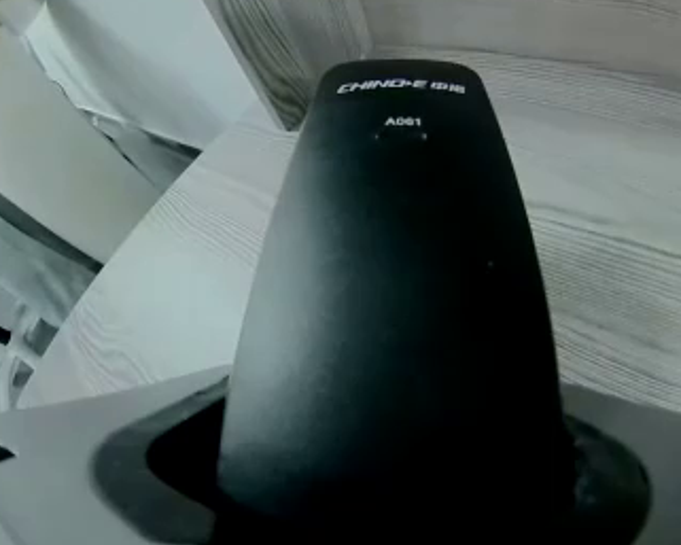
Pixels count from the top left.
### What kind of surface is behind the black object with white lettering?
A pale grey surface with a wood-grain pattern is behind it.

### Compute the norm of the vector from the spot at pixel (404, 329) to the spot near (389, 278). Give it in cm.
roughly 1.6cm

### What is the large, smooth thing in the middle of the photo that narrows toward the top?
It is a black plastic-looking device or casing with white lettering near its top.

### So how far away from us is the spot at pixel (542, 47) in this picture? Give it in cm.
roughly 16.8cm

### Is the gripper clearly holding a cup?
No, there is no cup in view for it to hold.

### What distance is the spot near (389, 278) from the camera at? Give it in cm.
roughly 9.7cm

